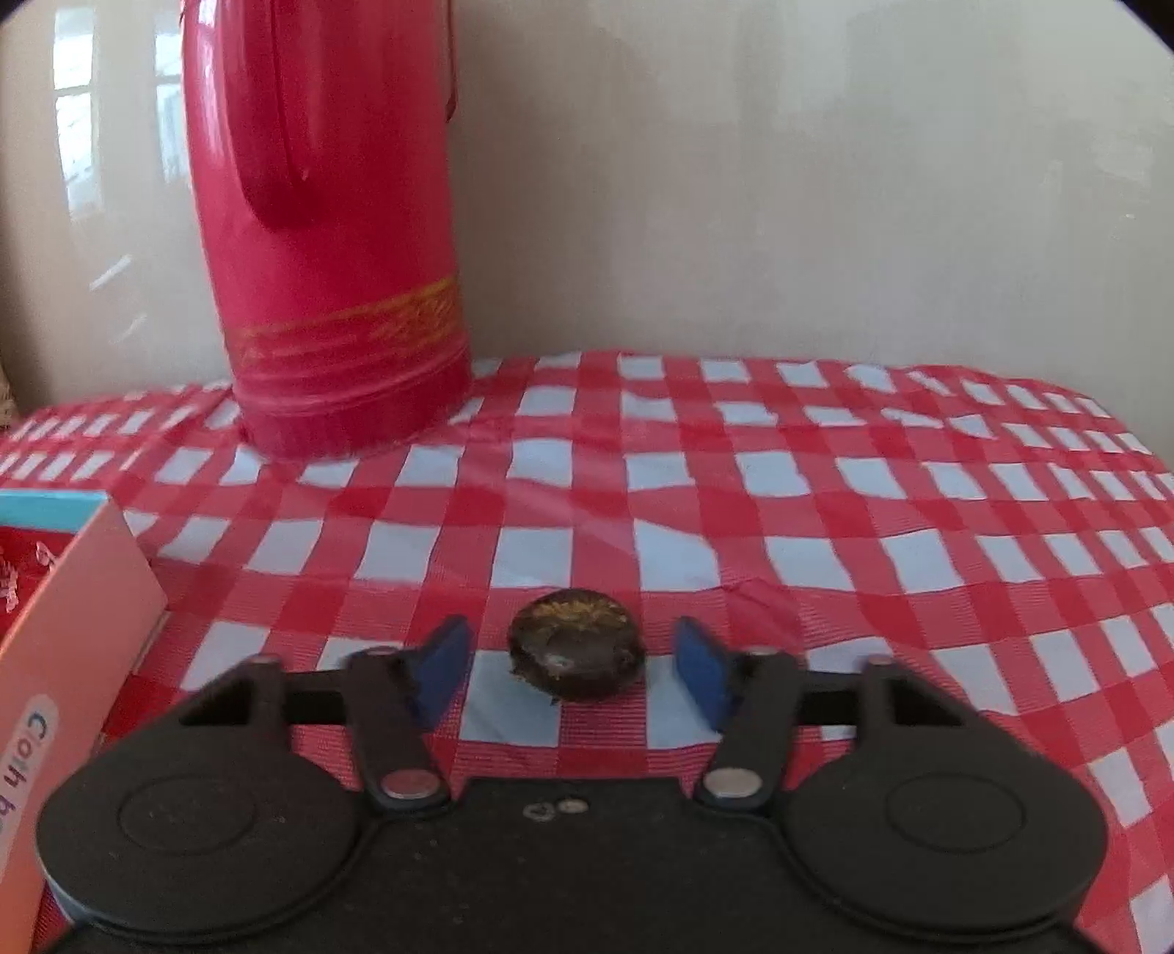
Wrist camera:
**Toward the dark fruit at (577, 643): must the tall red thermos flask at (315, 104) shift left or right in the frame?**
Right

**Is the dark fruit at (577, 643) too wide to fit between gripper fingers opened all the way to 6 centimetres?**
Nope

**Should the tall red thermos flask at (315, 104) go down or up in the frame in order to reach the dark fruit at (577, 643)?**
Down

